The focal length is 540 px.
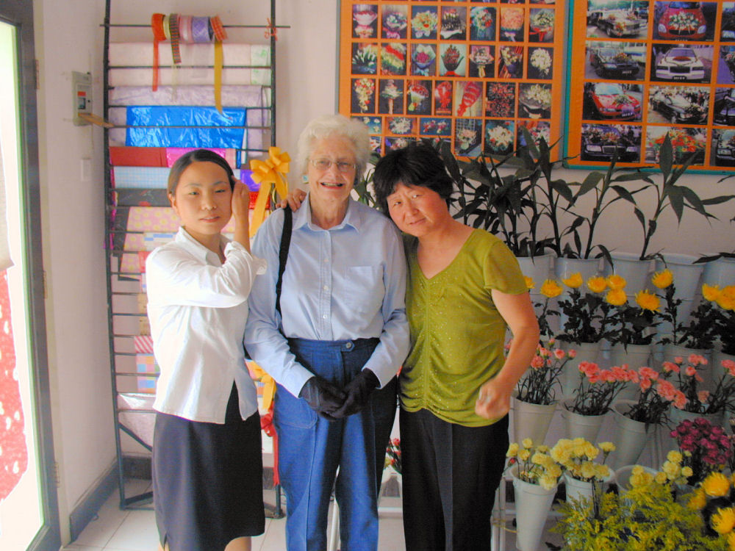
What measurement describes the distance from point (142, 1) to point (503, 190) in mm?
1879

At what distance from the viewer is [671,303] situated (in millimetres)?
2041

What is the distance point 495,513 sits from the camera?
2.08 m

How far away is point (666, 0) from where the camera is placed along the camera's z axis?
240 centimetres

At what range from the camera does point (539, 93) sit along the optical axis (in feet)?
8.13

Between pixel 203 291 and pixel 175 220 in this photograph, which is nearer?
pixel 203 291

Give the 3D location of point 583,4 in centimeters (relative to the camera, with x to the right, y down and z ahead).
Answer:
(97, -121, 241)

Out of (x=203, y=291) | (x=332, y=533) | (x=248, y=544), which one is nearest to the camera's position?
(x=203, y=291)

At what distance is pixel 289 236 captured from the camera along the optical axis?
153 centimetres

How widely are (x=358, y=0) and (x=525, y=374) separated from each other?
1.80 metres

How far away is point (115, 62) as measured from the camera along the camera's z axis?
2416mm

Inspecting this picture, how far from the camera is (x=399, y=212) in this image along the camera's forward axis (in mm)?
1477

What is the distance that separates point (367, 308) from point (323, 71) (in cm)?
147

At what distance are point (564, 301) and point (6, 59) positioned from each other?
2207 mm

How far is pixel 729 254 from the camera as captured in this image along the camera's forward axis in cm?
216

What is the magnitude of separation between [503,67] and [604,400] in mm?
1518

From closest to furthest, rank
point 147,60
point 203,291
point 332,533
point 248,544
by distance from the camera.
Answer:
point 203,291, point 248,544, point 332,533, point 147,60

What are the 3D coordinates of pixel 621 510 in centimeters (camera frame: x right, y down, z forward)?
(72, 67, 152)

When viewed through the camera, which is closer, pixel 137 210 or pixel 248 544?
pixel 248 544

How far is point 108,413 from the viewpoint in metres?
2.62

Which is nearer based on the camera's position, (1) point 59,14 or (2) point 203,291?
(2) point 203,291

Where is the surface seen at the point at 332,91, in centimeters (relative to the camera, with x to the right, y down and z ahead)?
(-16, -87, 253)

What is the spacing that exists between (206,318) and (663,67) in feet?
7.53
